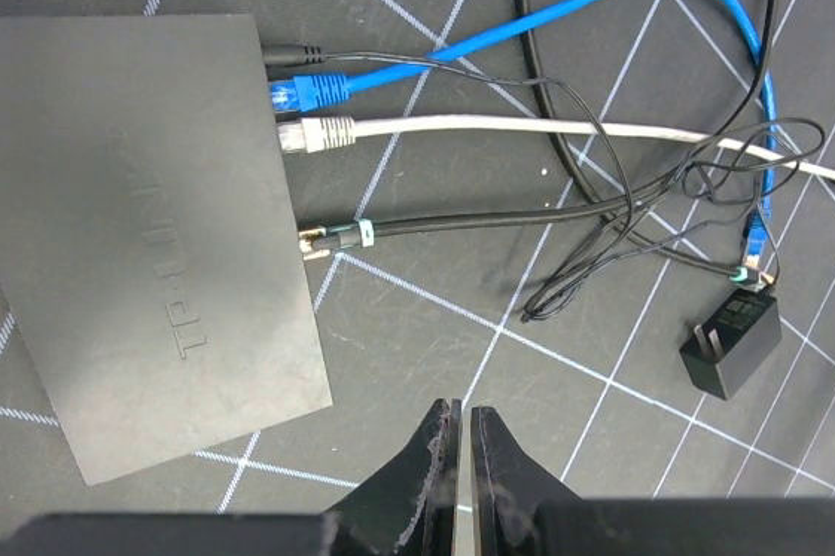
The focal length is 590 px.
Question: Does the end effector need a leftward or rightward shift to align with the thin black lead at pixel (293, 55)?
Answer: Going by the photo, left.

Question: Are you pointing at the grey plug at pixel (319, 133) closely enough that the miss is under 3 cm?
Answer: no

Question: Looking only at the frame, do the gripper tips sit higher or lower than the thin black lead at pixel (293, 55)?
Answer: In the frame, the gripper tips appear lower than the thin black lead at pixel (293, 55).

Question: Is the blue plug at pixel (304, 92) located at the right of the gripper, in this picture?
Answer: no

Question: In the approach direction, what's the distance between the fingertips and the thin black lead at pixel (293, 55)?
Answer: 14.4 cm or so.

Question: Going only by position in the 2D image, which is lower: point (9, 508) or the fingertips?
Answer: Point (9, 508) is lower in the 2D image.

